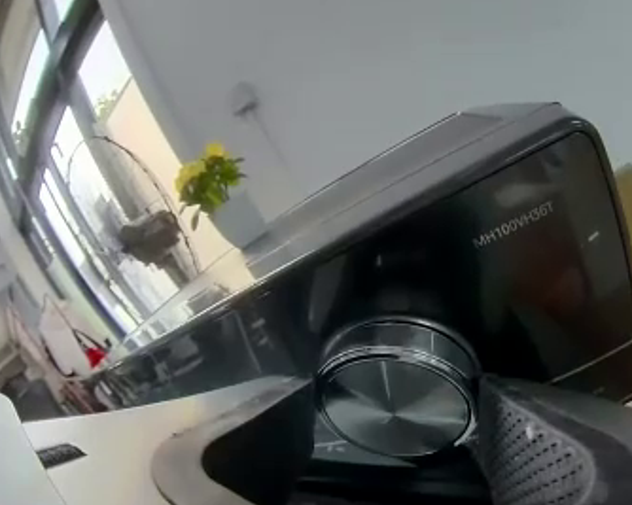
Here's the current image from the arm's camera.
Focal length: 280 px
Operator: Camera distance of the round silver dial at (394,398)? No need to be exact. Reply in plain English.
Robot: Around 9 cm.
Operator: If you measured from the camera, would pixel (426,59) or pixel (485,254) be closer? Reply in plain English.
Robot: Going with pixel (485,254).
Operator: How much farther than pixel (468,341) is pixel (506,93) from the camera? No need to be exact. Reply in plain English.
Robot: Around 49 cm deeper.
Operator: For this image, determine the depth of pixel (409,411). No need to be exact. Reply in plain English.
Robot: Close to 9 cm.
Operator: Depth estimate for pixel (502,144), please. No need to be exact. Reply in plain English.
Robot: Around 7 cm.
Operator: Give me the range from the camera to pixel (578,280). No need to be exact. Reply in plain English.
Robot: Depth: 7 cm.
